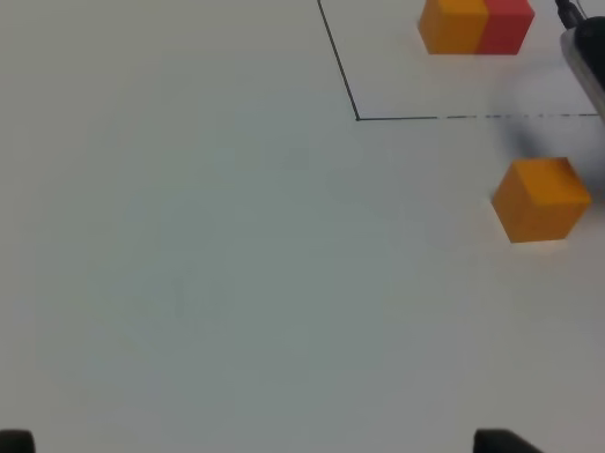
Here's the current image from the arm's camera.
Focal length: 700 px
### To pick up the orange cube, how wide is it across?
Roughly 5.1 cm.

